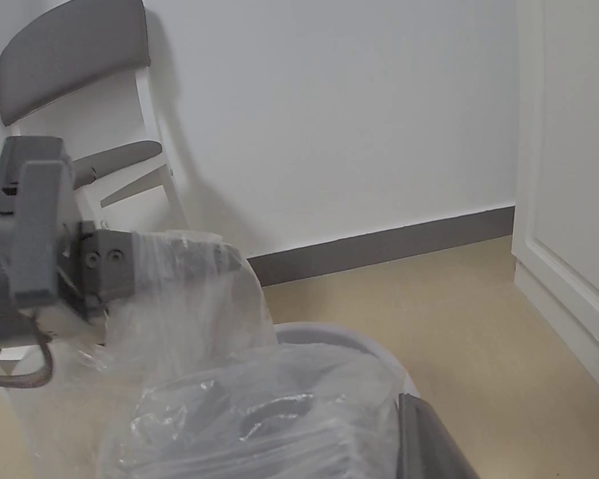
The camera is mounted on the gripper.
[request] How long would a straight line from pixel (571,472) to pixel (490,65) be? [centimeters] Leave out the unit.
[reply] 79.5
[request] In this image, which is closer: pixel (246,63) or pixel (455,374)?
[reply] pixel (455,374)
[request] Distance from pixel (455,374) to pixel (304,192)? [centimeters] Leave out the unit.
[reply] 50.9
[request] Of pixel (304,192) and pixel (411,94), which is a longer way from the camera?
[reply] pixel (304,192)
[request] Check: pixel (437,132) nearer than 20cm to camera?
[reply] no
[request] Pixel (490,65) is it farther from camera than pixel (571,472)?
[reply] yes
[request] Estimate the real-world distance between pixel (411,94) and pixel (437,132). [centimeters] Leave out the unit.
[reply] 10.7
